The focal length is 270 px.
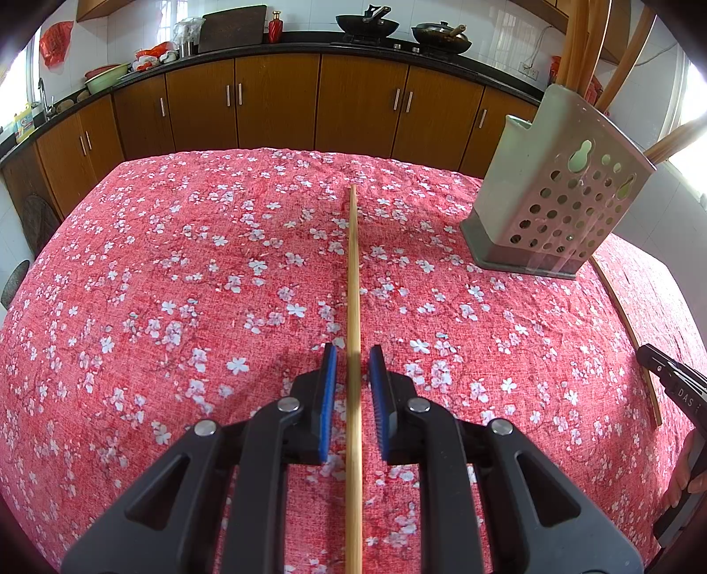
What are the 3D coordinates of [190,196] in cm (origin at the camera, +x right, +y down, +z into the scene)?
(-14.5, -8.2, 20.2)

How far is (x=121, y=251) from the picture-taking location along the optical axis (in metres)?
0.15

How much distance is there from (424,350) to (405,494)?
0.08 meters

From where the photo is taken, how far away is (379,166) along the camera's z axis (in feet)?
0.89

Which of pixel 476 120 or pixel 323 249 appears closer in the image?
pixel 323 249

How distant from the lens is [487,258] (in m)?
0.18

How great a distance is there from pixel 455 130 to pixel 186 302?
138.4 cm

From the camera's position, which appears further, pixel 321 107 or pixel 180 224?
pixel 321 107

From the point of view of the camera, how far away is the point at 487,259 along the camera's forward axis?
18.6cm

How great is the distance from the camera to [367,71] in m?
0.89

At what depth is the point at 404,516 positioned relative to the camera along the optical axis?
0.09 m

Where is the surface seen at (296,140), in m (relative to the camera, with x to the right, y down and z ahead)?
(-0.268, -0.710, 1.146)

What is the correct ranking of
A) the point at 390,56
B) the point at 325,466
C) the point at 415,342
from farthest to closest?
the point at 390,56, the point at 415,342, the point at 325,466

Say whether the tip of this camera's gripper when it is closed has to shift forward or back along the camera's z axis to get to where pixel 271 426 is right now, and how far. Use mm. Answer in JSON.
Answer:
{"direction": "back", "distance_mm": 64}

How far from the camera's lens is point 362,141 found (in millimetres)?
1167

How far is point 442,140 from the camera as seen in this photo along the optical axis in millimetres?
1154

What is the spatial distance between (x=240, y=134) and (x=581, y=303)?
1397 millimetres

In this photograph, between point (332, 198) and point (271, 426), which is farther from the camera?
point (332, 198)

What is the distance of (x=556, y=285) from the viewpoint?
0.19m

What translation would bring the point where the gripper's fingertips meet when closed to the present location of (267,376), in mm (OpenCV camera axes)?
(-40, 7, -10)

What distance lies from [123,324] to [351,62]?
4.029 feet

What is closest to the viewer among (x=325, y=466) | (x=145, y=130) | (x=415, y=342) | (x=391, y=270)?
(x=325, y=466)

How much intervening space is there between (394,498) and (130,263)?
0.718 ft

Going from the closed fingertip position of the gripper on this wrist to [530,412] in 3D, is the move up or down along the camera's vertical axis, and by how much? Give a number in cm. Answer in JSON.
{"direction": "down", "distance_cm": 3.6}

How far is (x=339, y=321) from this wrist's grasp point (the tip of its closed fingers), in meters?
0.02

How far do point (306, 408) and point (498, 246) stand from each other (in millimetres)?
169

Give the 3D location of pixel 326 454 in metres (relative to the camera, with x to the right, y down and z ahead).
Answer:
(-0.007, 0.047, 0.067)
